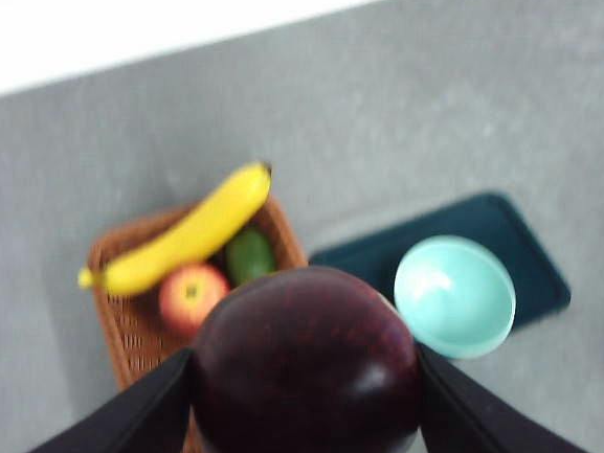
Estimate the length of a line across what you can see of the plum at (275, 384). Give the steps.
True size ≈ 5.1 cm
Edge pixels: (192, 391), (419, 372)
Size in pixels = √((419 − 192)² + (391 − 372)²) = 228 px
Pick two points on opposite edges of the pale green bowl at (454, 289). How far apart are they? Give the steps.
True size ≈ 11.8 cm
Edge pixels: (395, 296), (515, 296)
Size in pixels = 515 − 395 = 120 px
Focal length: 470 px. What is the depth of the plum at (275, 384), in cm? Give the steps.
Distance from the camera = focal length × true size ÷ size in pixels = 470 × 5.1 ÷ 228 = 10.5 cm
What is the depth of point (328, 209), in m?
0.571
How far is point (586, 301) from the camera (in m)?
0.543
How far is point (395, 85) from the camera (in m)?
0.662
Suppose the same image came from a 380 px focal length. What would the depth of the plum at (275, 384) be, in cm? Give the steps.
Distance from the camera = focal length × true size ÷ size in pixels = 380 × 5.1 ÷ 228 = 8.5 cm
